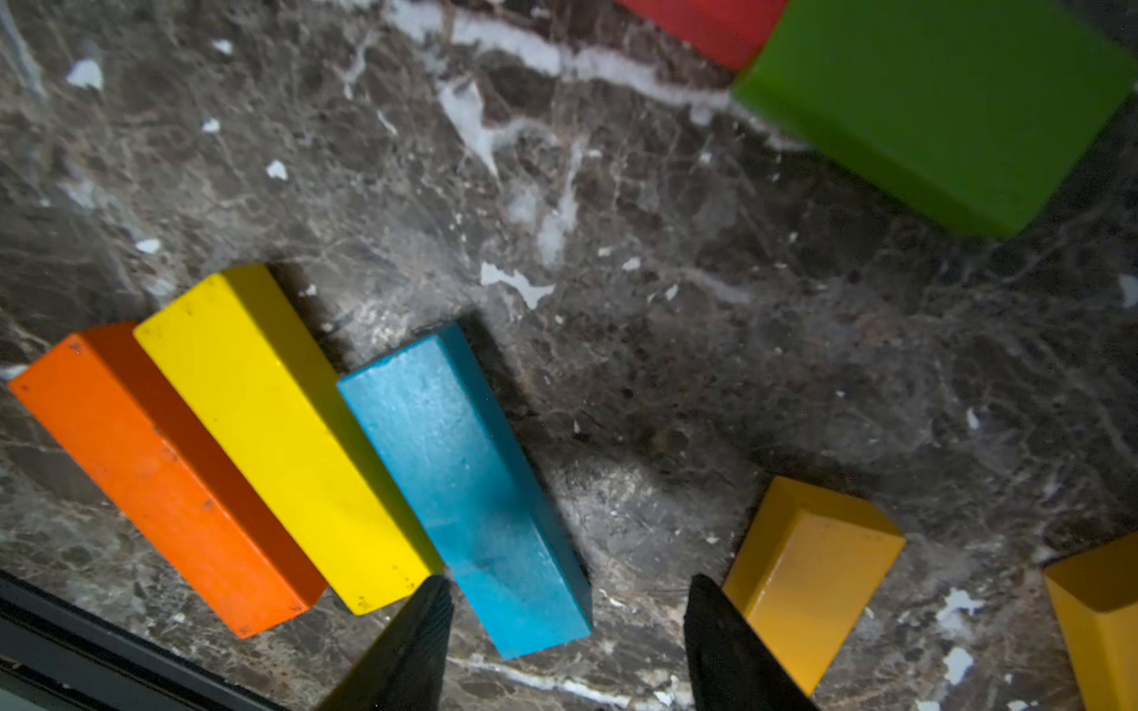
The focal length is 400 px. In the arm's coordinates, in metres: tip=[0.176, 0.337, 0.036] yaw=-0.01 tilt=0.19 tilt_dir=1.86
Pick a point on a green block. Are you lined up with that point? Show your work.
Green block: pixel (958, 99)
Spot straight below the gripper: (569, 540)
Error right in the image ~ 0.070 m
Error up in the image ~ 0.098 m
Image right, in the arm's axes = (cos(yaw), sin(yaw)) = (cos(-0.01), sin(-0.01)) = (1.000, -0.010)
Image up, in the arm's axes = (-sin(yaw), cos(yaw)) = (0.010, 1.000)
Move = error right * image right + error up * image up = 0.070 * (1.000, -0.010) + 0.098 * (0.010, 1.000) = (0.071, 0.097) m
Goal = tip + move = (0.176, 0.337) + (0.071, 0.097) = (0.247, 0.434) m
Length of the move = sqrt(0.071**2 + 0.097**2) = 0.120 m
Lined up (within 0.02 m)? 0.120 >= 0.02, so no
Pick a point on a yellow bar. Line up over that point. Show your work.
Yellow bar: pixel (820, 551)
Spot straight below the gripper: (569, 540)
Error right in the image ~ 0.063 m
Error up in the image ~ 0.005 m (measured parallel to the ground, though from here the point appears below the landing spot)
Image right, in the arm's axes = (cos(yaw), sin(yaw)) = (cos(-0.01), sin(-0.01)) = (1.000, -0.010)
Image up, in the arm's axes = (-sin(yaw), cos(yaw)) = (0.010, 1.000)
Move = error right * image right + error up * image up = 0.063 * (1.000, -0.010) + 0.005 * (0.010, 1.000) = (0.063, 0.004) m
Goal = tip + move = (0.176, 0.337) + (0.063, 0.004) = (0.239, 0.341) m
Length of the move = sqrt(0.063**2 + 0.004**2) = 0.063 m
Already lined up (within 0.02 m)? 0.063 >= 0.02, so no
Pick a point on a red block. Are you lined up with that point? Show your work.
Red block: pixel (729, 28)
Spot straight below the gripper: (569, 540)
Error right in the image ~ 0.027 m
Error up in the image ~ 0.107 m
Image right, in the arm's axes = (cos(yaw), sin(yaw)) = (cos(-0.01), sin(-0.01)) = (1.000, -0.010)
Image up, in the arm's axes = (-sin(yaw), cos(yaw)) = (0.010, 1.000)
Move = error right * image right + error up * image up = 0.027 * (1.000, -0.010) + 0.107 * (0.010, 1.000) = (0.028, 0.107) m
Goal = tip + move = (0.176, 0.337) + (0.028, 0.107) = (0.204, 0.444) m
Length of the move = sqrt(0.028**2 + 0.107**2) = 0.111 m
Lined up (within 0.02 m)? 0.111 >= 0.02, so no
